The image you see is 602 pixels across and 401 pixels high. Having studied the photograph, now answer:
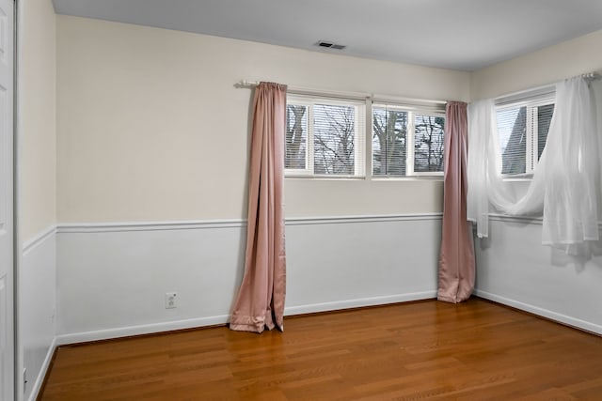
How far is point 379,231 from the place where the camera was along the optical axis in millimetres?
4180

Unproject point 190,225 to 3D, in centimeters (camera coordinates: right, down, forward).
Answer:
(-88, 20, 346)

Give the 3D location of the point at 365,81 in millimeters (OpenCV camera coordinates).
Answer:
(604, -1120, 4082)

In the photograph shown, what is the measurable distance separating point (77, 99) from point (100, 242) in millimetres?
1050

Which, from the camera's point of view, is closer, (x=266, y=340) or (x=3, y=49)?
(x=3, y=49)

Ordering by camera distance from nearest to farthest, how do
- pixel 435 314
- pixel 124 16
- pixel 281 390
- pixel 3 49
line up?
pixel 3 49, pixel 281 390, pixel 124 16, pixel 435 314

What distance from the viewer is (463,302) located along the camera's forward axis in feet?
14.1

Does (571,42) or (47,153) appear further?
(571,42)

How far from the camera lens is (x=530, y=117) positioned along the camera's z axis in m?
3.96

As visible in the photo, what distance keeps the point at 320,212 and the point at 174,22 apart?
1.94m

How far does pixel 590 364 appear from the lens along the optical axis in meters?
2.84

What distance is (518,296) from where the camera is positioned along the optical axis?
159 inches

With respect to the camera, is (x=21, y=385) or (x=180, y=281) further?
(x=180, y=281)

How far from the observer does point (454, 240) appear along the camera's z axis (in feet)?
14.2

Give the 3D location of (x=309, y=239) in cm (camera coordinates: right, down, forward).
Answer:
(8, 34, 388)

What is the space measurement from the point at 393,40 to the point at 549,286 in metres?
2.49

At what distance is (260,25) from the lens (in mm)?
3279

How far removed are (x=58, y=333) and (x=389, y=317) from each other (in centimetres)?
261

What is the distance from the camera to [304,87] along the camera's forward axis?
3770mm

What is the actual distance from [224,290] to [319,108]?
5.94ft

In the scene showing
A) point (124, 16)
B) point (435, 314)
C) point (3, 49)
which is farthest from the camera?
point (435, 314)

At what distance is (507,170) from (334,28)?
7.01ft

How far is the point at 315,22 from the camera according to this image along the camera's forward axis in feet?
10.5
